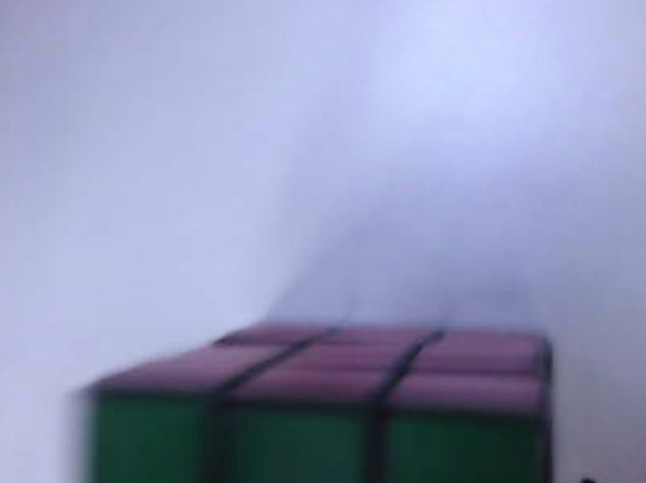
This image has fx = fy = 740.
Tell me the distance from the viewpoint to the cube near x=317, y=461. [inches] No need to be exact. Digits only.
3
Tell me how far into the scene point x=351, y=339 sits, measured from the camera. [inches] No need to be exact. Digits only.
5
What's the distance from my viewpoint to point x=490, y=449, in inches? No need to be exact. Digits only.
3
What depth does the camera see point x=258, y=230 at, in inches? No need to be exact. Digits only.
6
I need the actual distance from the cube near x=317, y=461 to point x=369, y=221, not the on-screen one. [inches] No need to be exact. Digits only.
3
Checking: how far is point x=369, y=31 from my camera right now, in inches? No need to be exact. Digits only.
6
How far into the scene is point x=549, y=326, counting from the camera, in inches? No need to be exact. Digits only.
5
